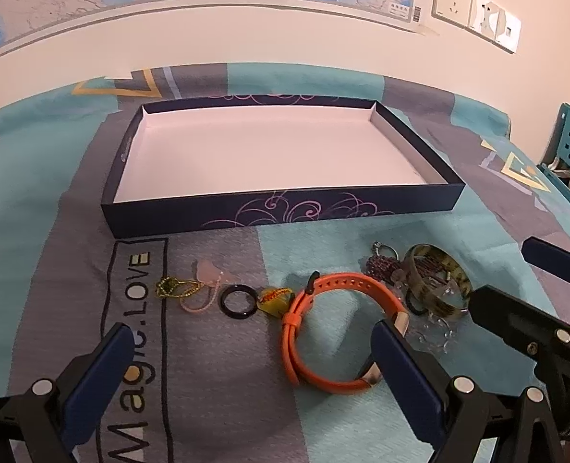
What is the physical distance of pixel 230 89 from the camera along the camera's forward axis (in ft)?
1.29

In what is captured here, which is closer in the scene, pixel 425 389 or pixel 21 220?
pixel 425 389

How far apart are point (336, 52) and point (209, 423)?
48.6 centimetres

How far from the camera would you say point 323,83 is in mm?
415

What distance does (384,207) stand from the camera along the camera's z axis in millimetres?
227

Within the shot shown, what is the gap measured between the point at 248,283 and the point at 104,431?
0.392 feet

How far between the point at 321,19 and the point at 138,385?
1.585ft

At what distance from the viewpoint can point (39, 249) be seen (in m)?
0.17

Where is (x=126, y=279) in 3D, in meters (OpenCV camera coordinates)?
(-0.099, 0.030, 0.163)

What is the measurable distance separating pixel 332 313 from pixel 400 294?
49 mm

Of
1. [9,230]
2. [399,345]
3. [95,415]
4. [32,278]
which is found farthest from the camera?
[9,230]

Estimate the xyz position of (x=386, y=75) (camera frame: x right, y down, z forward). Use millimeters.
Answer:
(181, -268, 438)

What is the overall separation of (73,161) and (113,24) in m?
0.23

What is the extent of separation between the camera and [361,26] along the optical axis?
14.74 inches

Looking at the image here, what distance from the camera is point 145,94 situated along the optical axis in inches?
14.45

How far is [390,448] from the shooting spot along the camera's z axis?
0.369ft

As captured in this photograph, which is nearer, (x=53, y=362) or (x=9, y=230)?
(x=53, y=362)

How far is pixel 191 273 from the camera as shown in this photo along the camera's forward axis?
0.17 metres

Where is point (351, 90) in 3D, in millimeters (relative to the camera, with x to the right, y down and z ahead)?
(112, -225, 430)

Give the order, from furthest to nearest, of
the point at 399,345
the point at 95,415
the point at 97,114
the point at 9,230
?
the point at 97,114 → the point at 9,230 → the point at 399,345 → the point at 95,415

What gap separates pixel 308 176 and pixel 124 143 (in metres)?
0.17

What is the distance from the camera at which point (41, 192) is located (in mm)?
211

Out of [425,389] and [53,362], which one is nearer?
[425,389]
